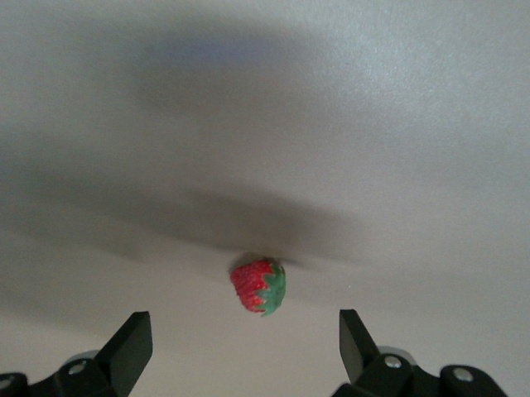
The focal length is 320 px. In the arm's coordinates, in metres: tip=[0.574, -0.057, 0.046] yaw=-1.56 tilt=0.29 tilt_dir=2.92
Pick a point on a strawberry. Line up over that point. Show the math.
Strawberry: at (258, 281)
Spot straight below the gripper: (250, 286)
Gap right in the image: about 0.004 m
Gap up in the image: about 0.003 m
Image right, in the arm's axes = (cos(yaw), sin(yaw)) = (cos(-1.56), sin(-1.56)) = (0.011, -1.000)
Image up, in the arm's axes = (-sin(yaw), cos(yaw)) = (1.000, 0.011)
Move = gap right * image right + gap up * image up = 0.004 * (0.011, -1.000) + 0.003 * (1.000, 0.011) = (0.003, -0.004) m
New position = tip + move = (0.574, -0.057) + (0.003, -0.004) = (0.577, -0.061) m
Length of the move = sqrt(0.003^2 + (-0.004)^2) = 0.005 m
Lined up to begin with (within 0.02 m)? 0.005 < 0.02, so yes
